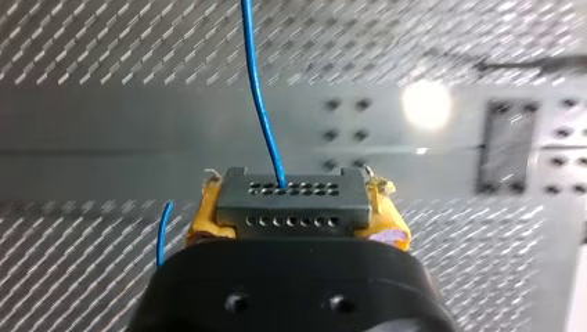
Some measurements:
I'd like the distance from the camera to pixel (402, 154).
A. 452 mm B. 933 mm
A
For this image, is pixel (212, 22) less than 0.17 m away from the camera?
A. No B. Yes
A
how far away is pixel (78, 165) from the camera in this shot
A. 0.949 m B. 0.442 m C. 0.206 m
B
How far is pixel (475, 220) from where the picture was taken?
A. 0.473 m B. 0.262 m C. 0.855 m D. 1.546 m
A
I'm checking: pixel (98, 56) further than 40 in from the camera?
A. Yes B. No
B
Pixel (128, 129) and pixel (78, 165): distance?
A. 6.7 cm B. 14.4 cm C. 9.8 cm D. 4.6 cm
A
